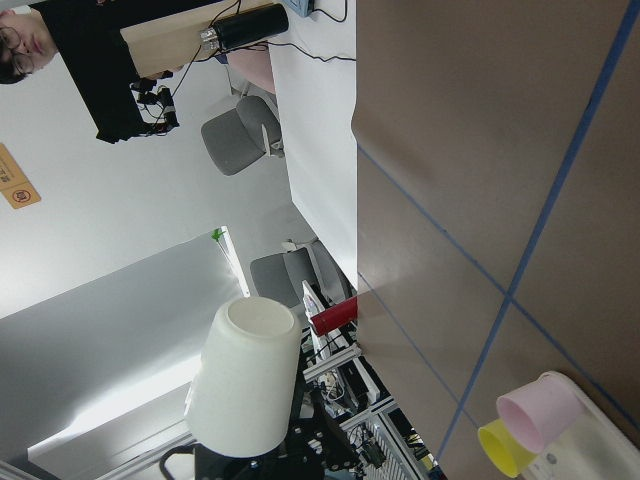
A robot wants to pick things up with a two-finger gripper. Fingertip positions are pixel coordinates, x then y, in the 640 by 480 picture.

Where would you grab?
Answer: [[512, 382], [561, 446]]

